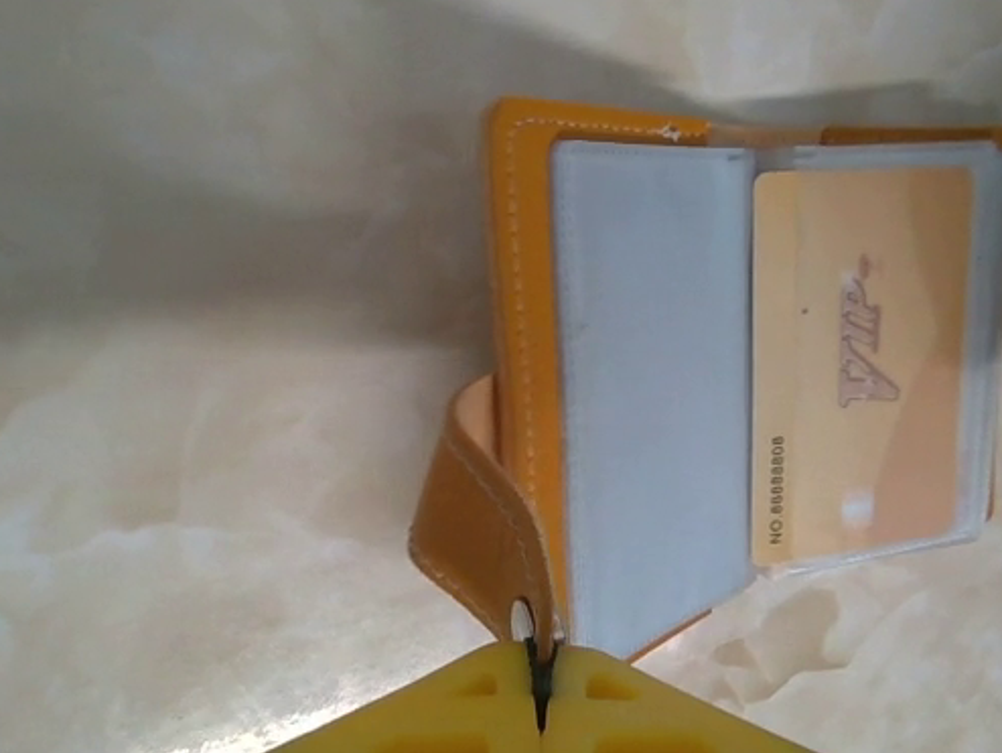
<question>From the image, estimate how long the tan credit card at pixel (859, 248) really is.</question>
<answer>I'd guess 8.5 cm.</answer>
